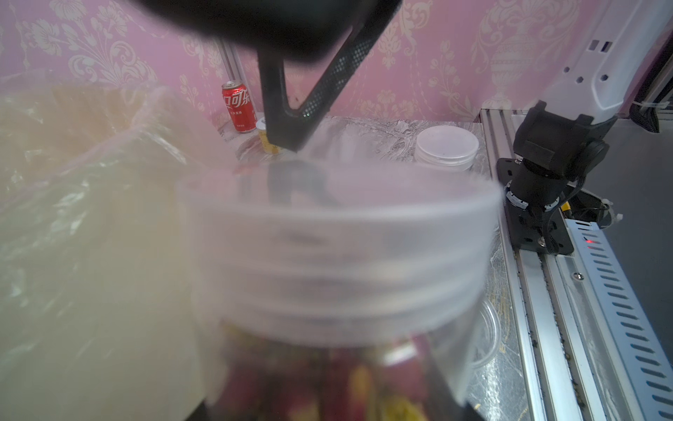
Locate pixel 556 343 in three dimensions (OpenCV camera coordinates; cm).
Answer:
(24.8, 14.3, 26.3)

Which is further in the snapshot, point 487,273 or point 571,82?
point 487,273

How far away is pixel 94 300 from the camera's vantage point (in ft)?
0.271

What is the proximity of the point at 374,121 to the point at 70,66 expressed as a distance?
24.56 inches

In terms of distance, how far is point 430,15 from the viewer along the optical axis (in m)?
0.530

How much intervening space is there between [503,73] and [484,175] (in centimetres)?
28.3

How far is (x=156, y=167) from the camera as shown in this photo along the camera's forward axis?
0.322ft

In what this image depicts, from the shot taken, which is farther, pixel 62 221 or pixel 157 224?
pixel 157 224

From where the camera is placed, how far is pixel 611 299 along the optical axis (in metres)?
0.284

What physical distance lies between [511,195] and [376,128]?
0.339 metres

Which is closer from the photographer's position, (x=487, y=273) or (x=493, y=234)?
(x=487, y=273)

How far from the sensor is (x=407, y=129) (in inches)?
23.39

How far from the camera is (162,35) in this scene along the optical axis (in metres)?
0.557

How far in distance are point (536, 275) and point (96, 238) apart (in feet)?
1.414

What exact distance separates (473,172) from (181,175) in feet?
1.551

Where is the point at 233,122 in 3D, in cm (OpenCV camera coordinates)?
(-28.0, -21.9, 66.0)

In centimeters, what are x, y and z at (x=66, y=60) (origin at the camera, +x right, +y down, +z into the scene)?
(-47.4, -24.1, 41.6)

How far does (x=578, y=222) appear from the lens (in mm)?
360

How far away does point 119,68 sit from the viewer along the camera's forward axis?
48.9cm

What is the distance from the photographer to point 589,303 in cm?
28.3

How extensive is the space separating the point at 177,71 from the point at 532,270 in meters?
0.831

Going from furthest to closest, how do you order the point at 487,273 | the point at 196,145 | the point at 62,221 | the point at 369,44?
the point at 487,273 > the point at 196,145 > the point at 369,44 > the point at 62,221

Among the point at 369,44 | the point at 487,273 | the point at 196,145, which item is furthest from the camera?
the point at 487,273
